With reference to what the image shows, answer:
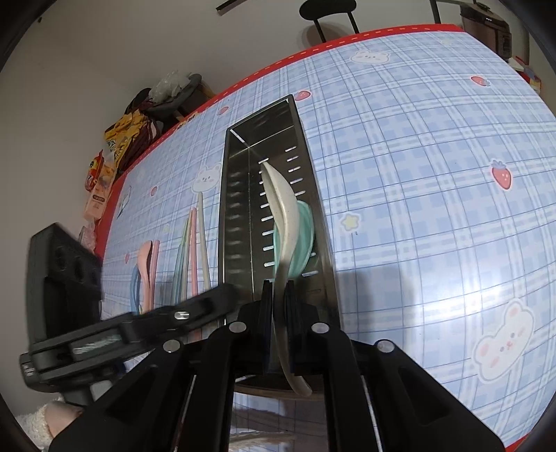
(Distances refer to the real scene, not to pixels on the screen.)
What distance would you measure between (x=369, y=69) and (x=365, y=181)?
0.657 ft

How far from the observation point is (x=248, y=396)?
0.536 ft

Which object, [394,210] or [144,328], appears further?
[394,210]

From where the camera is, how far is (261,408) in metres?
0.153

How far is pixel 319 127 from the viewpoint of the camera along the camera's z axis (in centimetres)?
22.8

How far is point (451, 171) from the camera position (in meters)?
0.136

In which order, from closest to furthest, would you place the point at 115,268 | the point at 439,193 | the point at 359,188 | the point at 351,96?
the point at 439,193, the point at 359,188, the point at 351,96, the point at 115,268

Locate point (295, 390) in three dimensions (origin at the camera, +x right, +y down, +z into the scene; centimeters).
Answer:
(1.1, 9.2, 9.9)

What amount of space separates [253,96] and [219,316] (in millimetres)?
367

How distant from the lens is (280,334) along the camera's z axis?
0.103m

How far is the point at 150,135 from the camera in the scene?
0.764 metres

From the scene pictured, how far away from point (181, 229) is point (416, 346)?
32.0 cm

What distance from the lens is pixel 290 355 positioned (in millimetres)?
69

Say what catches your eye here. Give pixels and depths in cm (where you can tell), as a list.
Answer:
- chair (330,10)
- green spoon (306,239)
- beige spoon (283,212): 12.4 cm
- steel utensil holder (240,194): 23.0 cm
- blue spoon (135,289): 32.9 cm

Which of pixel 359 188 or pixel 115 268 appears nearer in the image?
pixel 359 188

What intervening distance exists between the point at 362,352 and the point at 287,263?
0.213 feet

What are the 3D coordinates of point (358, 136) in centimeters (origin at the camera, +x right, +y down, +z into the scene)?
(8.6, -10.0, 19.8)

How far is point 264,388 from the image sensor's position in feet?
0.403
